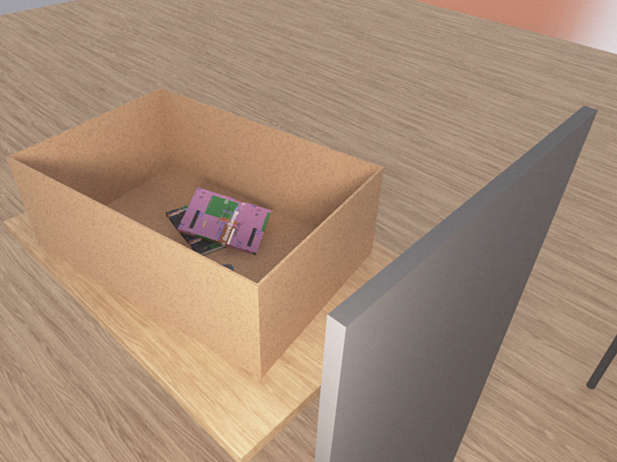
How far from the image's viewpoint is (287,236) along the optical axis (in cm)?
119.0

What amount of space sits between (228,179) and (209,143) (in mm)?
96

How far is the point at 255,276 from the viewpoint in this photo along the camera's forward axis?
1.087m

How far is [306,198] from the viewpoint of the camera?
118.2 cm

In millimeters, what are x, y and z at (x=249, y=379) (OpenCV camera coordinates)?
(-100, 252, 896)

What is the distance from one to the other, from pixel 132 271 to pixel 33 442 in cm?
99.6

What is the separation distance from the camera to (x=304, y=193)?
3.861 feet

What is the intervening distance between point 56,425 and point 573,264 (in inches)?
83.30

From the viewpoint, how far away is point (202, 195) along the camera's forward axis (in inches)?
46.60

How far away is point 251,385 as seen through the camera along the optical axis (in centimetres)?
88.6

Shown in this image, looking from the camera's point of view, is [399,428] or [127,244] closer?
[399,428]

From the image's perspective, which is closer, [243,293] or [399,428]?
[399,428]

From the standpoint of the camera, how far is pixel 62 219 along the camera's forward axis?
100.7 centimetres

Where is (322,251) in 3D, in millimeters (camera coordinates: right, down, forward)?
(25, 36, 920)

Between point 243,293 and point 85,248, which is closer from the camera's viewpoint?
point 243,293

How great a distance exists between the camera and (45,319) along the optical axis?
6.478ft

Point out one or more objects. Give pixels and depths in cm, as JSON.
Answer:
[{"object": "book", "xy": [225, 221], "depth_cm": 115.8}]

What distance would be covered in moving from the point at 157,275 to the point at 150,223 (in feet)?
1.074
